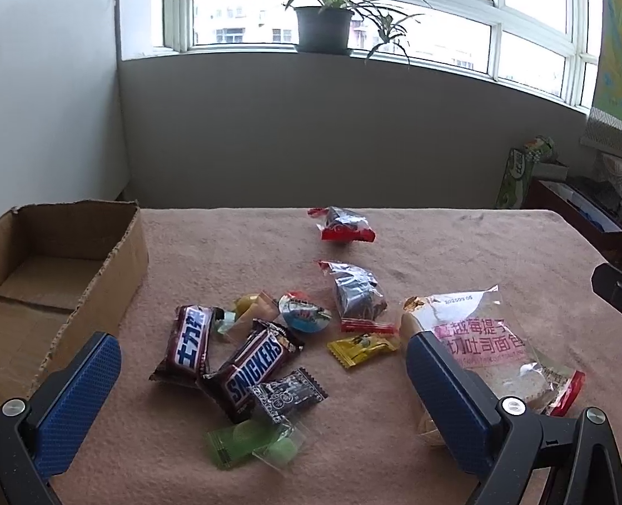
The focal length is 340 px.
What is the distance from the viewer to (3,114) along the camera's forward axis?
10.64 inches

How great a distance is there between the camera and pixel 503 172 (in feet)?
3.080

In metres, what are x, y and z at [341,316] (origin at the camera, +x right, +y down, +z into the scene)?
(0.023, 0.048, 0.254)

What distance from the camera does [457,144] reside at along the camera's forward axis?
86.6 cm

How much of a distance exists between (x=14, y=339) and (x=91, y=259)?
12.1 centimetres

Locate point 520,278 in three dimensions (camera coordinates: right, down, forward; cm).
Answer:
(24.0, 3.2, 33.7)

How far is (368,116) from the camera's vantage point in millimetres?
791

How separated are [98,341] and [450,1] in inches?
73.39

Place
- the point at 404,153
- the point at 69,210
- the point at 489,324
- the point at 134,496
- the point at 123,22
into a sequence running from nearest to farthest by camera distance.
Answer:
1. the point at 134,496
2. the point at 489,324
3. the point at 69,210
4. the point at 123,22
5. the point at 404,153

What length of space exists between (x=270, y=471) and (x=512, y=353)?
165mm

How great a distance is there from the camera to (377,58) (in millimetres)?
733

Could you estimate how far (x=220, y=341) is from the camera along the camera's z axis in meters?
0.239

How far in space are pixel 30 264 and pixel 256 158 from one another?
0.610m

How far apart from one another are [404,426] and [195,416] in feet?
0.423

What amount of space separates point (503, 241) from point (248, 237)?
0.323m

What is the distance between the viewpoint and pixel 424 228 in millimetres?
407

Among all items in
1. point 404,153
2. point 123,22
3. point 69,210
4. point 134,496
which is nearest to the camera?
point 134,496

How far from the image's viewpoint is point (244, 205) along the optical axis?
86.4 cm

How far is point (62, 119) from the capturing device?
0.423 m

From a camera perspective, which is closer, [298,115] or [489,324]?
[489,324]

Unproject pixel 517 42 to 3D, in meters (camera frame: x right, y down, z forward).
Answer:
(1.205, -1.123, 1.386)

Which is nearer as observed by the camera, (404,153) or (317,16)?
(317,16)

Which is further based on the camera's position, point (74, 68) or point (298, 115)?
point (298, 115)
